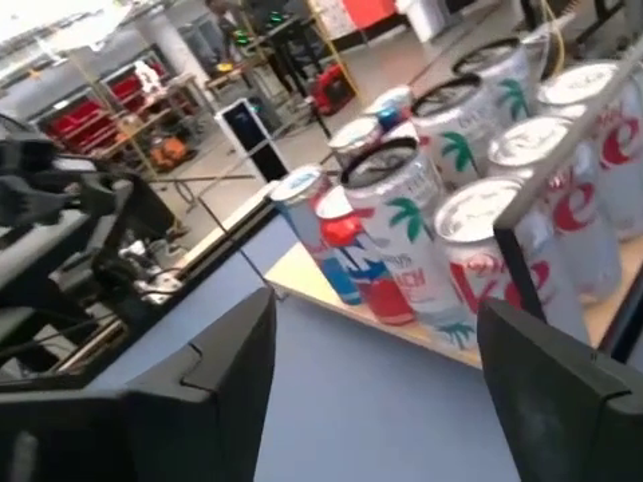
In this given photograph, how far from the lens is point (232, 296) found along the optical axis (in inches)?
27.21

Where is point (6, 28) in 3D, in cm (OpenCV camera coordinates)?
(-252.9, -170.3, 358.4)

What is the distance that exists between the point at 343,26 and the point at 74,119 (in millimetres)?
2544

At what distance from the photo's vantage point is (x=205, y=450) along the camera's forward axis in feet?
0.202

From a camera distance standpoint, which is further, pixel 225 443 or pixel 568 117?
pixel 568 117

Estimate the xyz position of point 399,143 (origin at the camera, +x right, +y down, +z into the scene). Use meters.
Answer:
(0.049, -0.061, 0.271)

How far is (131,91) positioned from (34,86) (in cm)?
75.6

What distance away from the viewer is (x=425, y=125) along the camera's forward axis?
294mm

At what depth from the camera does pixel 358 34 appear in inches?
161.27

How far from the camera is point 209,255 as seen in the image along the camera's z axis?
83.8 centimetres

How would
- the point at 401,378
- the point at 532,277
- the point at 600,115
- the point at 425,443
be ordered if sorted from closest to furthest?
the point at 532,277 → the point at 600,115 → the point at 425,443 → the point at 401,378

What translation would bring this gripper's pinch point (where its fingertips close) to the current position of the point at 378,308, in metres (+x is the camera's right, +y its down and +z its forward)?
(0.032, 0.037, 0.249)

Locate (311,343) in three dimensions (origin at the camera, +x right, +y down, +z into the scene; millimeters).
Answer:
(-12, 122, 519)

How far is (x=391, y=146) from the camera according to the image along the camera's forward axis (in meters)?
0.274

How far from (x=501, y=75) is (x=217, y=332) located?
29.7cm

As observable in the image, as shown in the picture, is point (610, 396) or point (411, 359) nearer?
point (610, 396)

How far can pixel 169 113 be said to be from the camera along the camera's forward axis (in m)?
4.207

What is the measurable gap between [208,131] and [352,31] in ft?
5.560

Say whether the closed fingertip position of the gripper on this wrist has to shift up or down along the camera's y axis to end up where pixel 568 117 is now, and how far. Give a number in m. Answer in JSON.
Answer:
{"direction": "up", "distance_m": 0.095}

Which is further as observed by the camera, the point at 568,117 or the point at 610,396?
the point at 568,117

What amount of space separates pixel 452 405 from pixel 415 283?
0.137 m

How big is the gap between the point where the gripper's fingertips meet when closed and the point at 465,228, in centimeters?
13.7

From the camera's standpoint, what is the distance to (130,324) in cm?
73.6

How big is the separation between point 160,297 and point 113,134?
12.389 feet

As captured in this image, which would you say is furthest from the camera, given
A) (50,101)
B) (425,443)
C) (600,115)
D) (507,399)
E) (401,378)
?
(50,101)

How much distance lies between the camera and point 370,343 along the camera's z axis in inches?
18.34

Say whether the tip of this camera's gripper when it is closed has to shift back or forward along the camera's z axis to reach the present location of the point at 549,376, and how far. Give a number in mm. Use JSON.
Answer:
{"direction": "back", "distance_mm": 36}
